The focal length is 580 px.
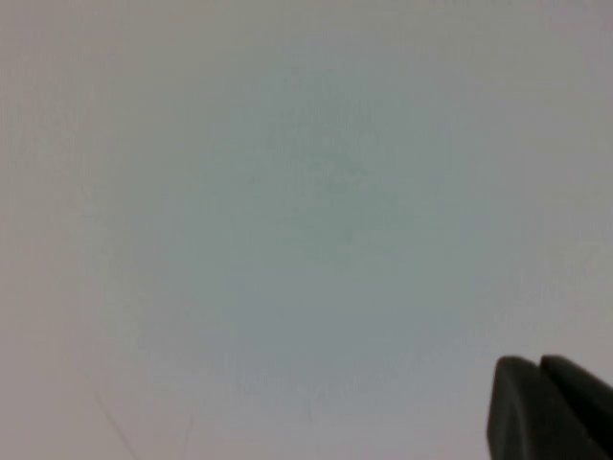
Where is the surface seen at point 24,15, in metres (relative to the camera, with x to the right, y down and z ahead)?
(-0.242, -0.195, 0.514)

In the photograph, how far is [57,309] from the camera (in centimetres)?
52.3

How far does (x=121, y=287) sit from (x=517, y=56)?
14.89 inches

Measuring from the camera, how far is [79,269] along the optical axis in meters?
0.518

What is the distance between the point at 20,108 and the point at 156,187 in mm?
144

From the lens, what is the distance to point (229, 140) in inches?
19.20

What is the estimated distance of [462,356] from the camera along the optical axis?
46.4 cm

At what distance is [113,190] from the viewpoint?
1.666 ft

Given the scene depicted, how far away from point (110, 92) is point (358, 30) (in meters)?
0.217

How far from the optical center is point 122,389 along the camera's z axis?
1.710 feet

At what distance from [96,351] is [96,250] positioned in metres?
0.091

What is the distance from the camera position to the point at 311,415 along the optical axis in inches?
19.29

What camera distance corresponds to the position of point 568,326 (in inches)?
17.64

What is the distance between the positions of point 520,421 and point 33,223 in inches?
20.19

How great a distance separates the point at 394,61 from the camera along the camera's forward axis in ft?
1.512

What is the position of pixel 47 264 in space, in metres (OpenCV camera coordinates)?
(-0.225, 0.025, 0.523)

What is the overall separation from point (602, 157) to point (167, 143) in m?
0.347

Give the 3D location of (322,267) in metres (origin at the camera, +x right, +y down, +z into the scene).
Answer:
(0.020, 0.026, 0.480)
